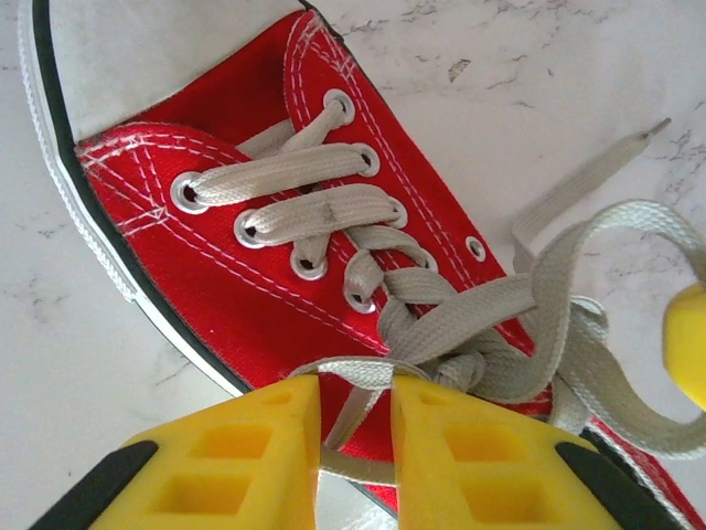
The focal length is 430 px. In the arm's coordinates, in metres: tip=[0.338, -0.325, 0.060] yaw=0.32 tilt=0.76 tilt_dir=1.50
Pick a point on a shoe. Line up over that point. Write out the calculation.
Shoe: at (241, 181)
Where the gripper would land: (355, 397)
Gap right in the picture ≈ -0.027 m
Gap up in the picture ≈ 0.048 m
Picture right, in the arm's axes = (cos(yaw), sin(yaw)) = (cos(0.32), sin(0.32)) = (0.949, 0.315)
Picture up, in the arm's axes = (-sin(yaw), cos(yaw)) = (-0.315, 0.949)
Move = gap right * picture right + gap up * picture up = -0.027 * (0.949, 0.315) + 0.048 * (-0.315, 0.949) = (-0.041, 0.037) m
Target = tip + move = (0.338, -0.325) + (-0.041, 0.037) = (0.297, -0.288) m
Distance to move = sqrt((-0.041)^2 + 0.037^2) = 0.055 m
Lined up already (within 0.02 m)? 0.055 >= 0.02, so no
